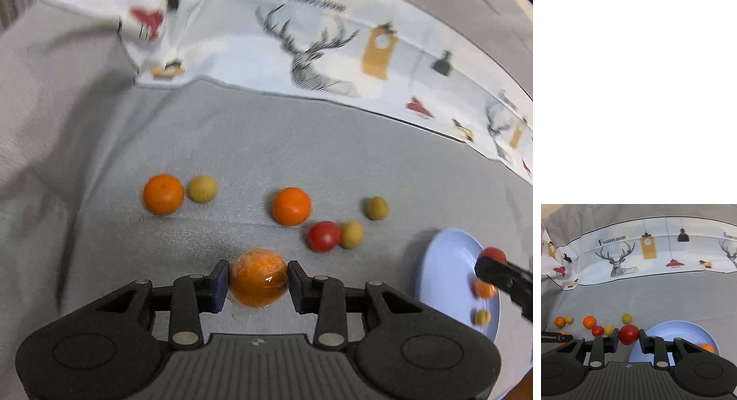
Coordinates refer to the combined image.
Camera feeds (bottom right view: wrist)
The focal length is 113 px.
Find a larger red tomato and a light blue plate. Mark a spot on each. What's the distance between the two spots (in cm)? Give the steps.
Larger red tomato: at (629, 334), depth ~ 12.7 cm
Light blue plate: at (675, 329), depth ~ 25.4 cm
Difference across the image ~ 11.6 cm
Depth difference = 25.4 - 12.7 = 12.7 cm
Distance = sqrt(difference across the image**2 + depth difference**2) = sqrt(11.6**2 + 12.7**2) = 17.2 cm
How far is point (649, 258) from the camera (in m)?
0.485
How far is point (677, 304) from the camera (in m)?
0.311
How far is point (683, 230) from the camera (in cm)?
38.1
